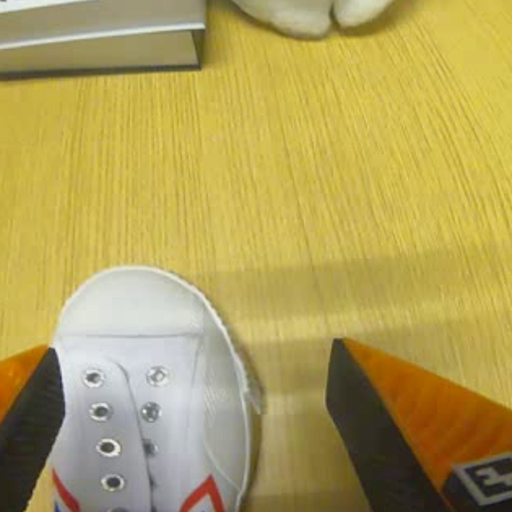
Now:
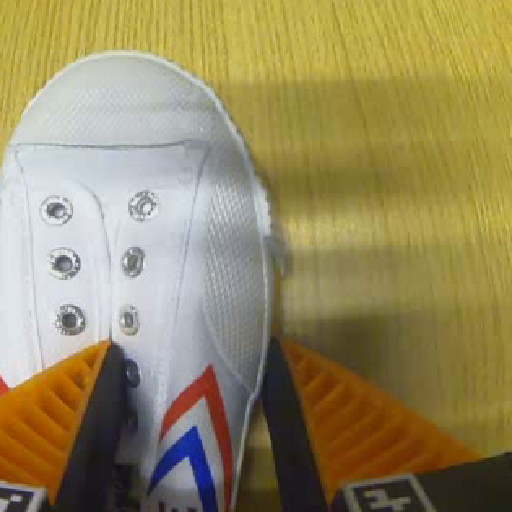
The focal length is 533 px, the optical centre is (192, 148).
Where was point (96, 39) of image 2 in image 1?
[110, 240]
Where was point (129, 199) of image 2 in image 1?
[146, 371]
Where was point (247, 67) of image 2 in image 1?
[231, 262]
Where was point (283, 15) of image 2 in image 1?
[258, 214]
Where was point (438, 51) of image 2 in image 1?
[382, 235]
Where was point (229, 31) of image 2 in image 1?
[216, 231]
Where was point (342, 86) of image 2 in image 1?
[304, 273]
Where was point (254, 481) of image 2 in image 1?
out of view
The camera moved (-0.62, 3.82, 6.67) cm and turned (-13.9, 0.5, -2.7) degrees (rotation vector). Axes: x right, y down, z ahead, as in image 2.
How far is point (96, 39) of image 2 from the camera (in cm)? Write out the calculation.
In image 1: (110, 240)
Lens distortion: too large to triangulate
Estimated depth: about 22.7 cm
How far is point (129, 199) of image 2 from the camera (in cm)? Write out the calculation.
In image 1: (146, 371)
Lens distortion: too large to triangulate
Estimated depth: about 14.6 cm
